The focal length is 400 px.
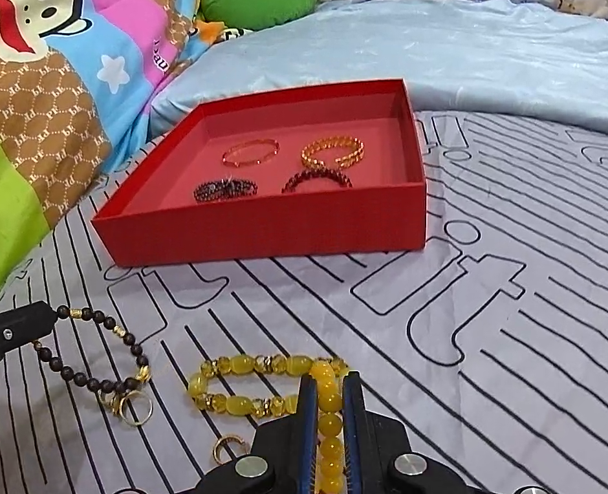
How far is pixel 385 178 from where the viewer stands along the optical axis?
1.085 ft

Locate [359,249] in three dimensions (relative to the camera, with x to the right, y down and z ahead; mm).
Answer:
(36, 1, 258)

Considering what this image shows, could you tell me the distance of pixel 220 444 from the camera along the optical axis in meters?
0.177

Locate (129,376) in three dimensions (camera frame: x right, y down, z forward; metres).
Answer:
(-0.108, 0.076, 0.219)

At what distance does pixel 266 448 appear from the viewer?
0.266 ft

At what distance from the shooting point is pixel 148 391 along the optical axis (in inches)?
8.22

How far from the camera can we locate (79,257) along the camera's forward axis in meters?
0.333

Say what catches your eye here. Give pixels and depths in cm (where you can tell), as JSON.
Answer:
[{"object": "little gold ring", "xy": [134, 408]}, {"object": "flat red cardboard box", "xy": [265, 237], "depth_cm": 26.2}, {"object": "round orange-yellow bead bracelet", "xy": [330, 451]}, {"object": "pale blue blanket", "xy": [524, 63], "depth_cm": 47.6}]

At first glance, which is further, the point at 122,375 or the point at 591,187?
the point at 591,187

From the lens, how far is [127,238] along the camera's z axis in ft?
0.919

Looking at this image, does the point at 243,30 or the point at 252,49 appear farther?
the point at 243,30

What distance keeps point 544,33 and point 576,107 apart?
0.460 meters

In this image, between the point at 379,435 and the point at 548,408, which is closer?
the point at 379,435

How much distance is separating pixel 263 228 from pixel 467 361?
148 mm

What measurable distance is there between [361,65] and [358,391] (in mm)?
508

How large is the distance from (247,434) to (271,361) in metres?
0.041

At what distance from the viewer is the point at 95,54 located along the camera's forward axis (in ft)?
1.527

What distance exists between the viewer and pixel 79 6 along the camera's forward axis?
1.558 ft
